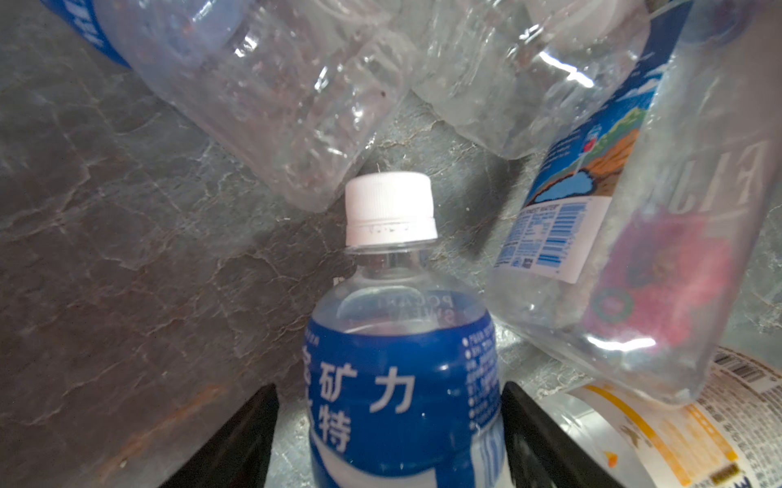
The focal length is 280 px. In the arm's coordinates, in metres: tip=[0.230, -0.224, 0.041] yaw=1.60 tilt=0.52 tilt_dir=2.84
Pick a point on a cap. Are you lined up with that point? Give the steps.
Cap: pixel (389, 205)
Going straight down, the gripper lands at: (385, 400)
Error right in the picture ≈ -0.001 m
Error up in the picture ≈ 0.061 m
Picture right, in the arm's axes = (cos(yaw), sin(yaw)) = (cos(1.60), sin(1.60)) = (-0.029, 1.000)
Picture up, in the arm's axes = (-sin(yaw), cos(yaw)) = (-1.000, -0.029)
Move = error right * picture right + error up * picture up = -0.001 * (-0.029, 1.000) + 0.061 * (-1.000, -0.029) = (-0.061, -0.003) m
Goal = tip + move = (0.230, -0.224) + (-0.061, -0.003) = (0.169, -0.227) m
Distance to move = sqrt((-0.061)^2 + (-0.003)^2) = 0.061 m
Lined up (within 0.02 m)? 0.061 >= 0.02, so no
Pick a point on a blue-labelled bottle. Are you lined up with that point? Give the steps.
Blue-labelled bottle: pixel (400, 348)
Going straight down, the gripper lands at: (385, 400)
Error right in the picture ≈ -0.002 m
Error up in the picture ≈ 0.026 m
Picture right, in the arm's axes = (cos(yaw), sin(yaw)) = (cos(1.60), sin(1.60)) = (-0.029, 1.000)
Picture up, in the arm's axes = (-sin(yaw), cos(yaw)) = (-1.000, -0.029)
Move = error right * picture right + error up * picture up = -0.002 * (-0.029, 1.000) + 0.026 * (-1.000, -0.029) = (-0.026, -0.003) m
Goal = tip + move = (0.230, -0.224) + (-0.026, -0.003) = (0.204, -0.227) m
Distance to move = sqrt((-0.026)^2 + (-0.003)^2) = 0.026 m
Lined up (within 0.02 m)? 0.026 >= 0.02, so no
